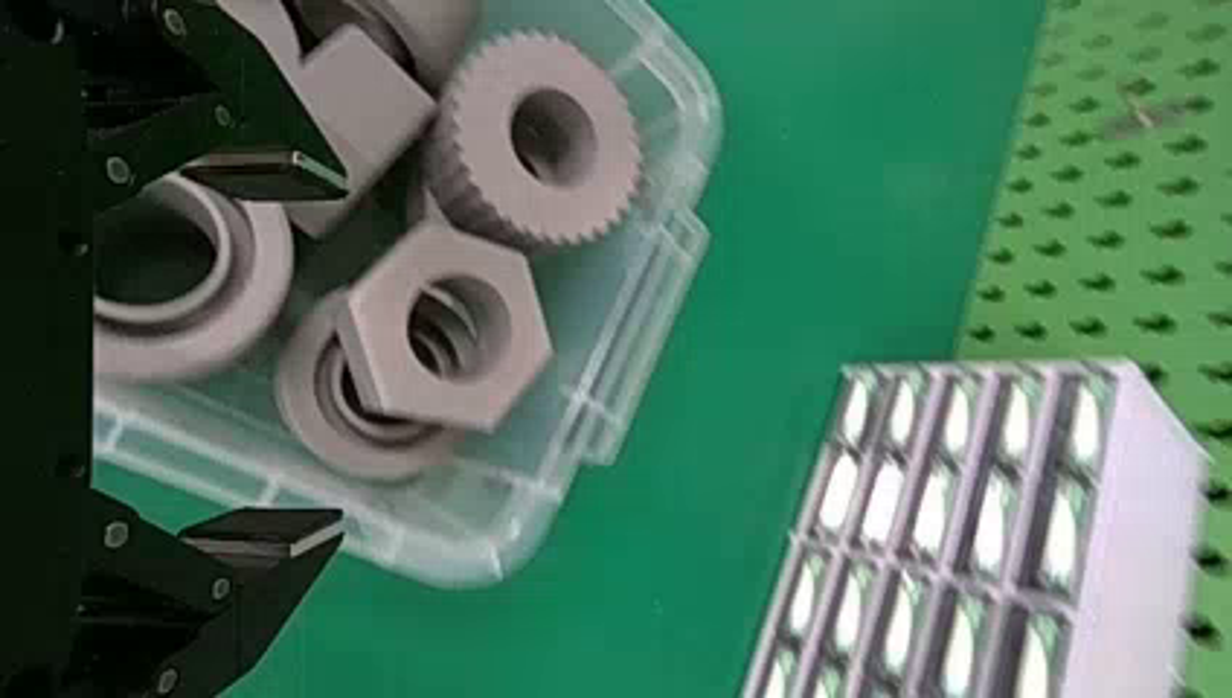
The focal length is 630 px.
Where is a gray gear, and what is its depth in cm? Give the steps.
Position in the image: (536, 149)
Endpoints: (513, 242), (566, 42)
Size in the image = √((566 − 513)² + (242 − 42)²) = 207 px
True size ≈ 10.7 cm
Depth = focal length × true size ÷ size in the image = 630 × 10.7 ÷ 207 = 32.6 cm
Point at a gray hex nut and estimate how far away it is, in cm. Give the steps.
Position in the image: (443, 260)
Endpoints: (350, 294), (540, 368)
Size in the image = √((540 − 350)² + (368 − 294)²) = 204 px
True size ≈ 9.2 cm
Depth = focal length × true size ÷ size in the image = 630 × 9.2 ÷ 204 = 28.4 cm
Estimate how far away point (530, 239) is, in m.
0.316
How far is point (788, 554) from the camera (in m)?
0.533
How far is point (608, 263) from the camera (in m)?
0.324
